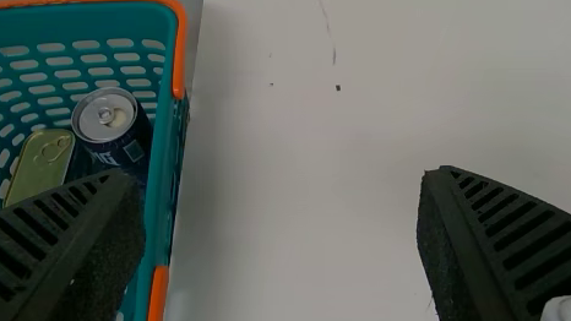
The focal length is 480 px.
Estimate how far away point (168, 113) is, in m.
0.33
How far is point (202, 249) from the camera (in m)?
0.35
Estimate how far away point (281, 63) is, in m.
0.43
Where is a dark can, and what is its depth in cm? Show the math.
Pixel: (109, 121)
Edges: (90, 94), (141, 166)
Span in pixels = √((141 - 90)² + (166 - 94)²) = 88 px
Physical span ≈ 7.4 cm
Distance = focal length · physical span / span in pixels = 480 · 7.4 / 88 = 40.4 cm
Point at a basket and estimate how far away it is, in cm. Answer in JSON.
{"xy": [9, 66], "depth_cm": 46.9}
